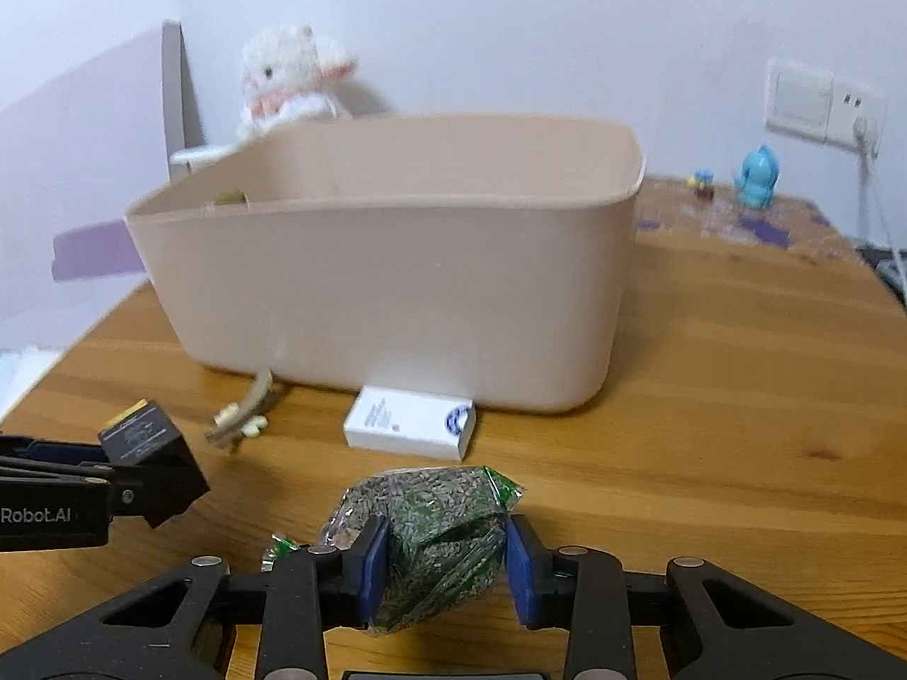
Q1. Would recording the width of the beige plastic bin at pixel (430, 255) in place of the width of the small white box at pixel (383, 419) underestimate or overestimate the true width of the small white box at pixel (383, 419)?
A1. overestimate

Q2. If each were laid down on its own shelf, which would need the longer shelf, the beige plastic bin at pixel (430, 255) or the small white box at pixel (383, 419)?
A2. the beige plastic bin

